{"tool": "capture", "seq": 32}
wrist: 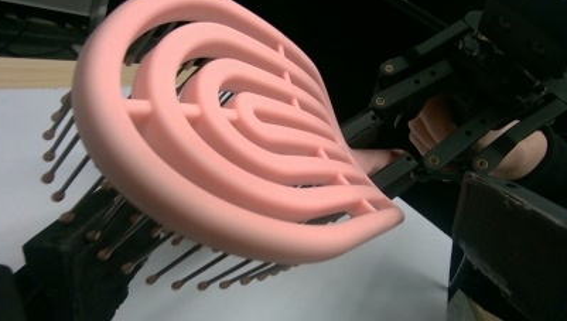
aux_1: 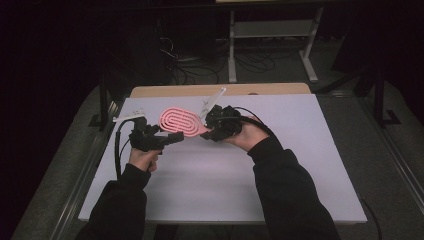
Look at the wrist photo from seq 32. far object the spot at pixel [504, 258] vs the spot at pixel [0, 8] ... The spot at pixel [0, 8]
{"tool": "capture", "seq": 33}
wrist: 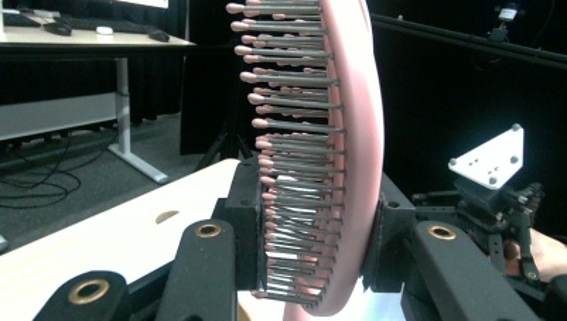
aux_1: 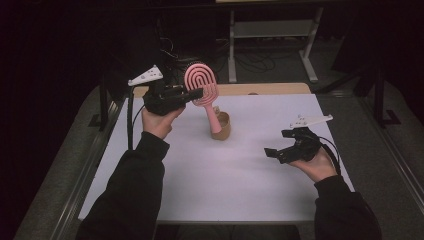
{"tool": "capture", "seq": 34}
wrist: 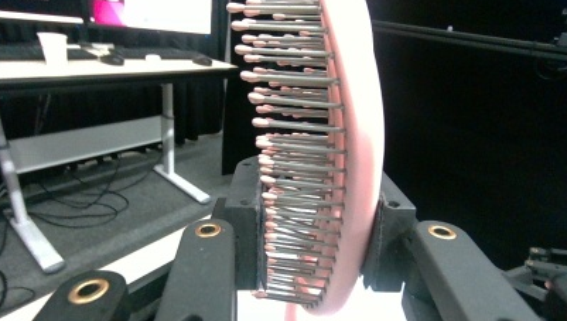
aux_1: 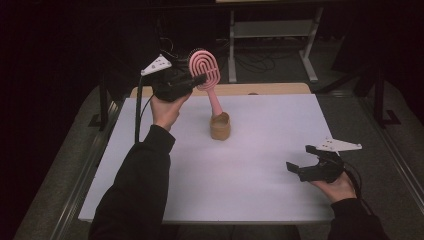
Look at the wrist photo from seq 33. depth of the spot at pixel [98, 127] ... 1974 mm
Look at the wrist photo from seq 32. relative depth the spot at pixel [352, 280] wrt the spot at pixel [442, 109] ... 151 mm
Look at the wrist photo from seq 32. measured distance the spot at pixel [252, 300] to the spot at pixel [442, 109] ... 209 mm
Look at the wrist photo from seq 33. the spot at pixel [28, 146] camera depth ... 1670 mm
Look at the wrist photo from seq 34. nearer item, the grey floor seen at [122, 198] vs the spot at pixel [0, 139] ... The spot at pixel [0, 139]
